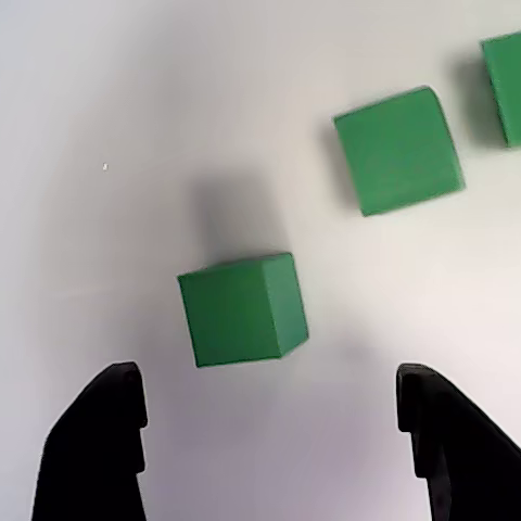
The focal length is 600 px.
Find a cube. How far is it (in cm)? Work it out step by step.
Pixel: (244, 306)
Opposite edges: (234, 263), (254, 360)
Size in pixels = √((254 - 234)² + (360 - 263)²) = 99 px
Physical size ≈ 2.1 cm
Depth = focal length × physical size / size in pixels = 600 × 2.1 / 99 = 12.7 cm
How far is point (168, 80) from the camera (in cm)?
15.2
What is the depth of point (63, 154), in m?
0.16
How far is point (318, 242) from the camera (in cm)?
14.5
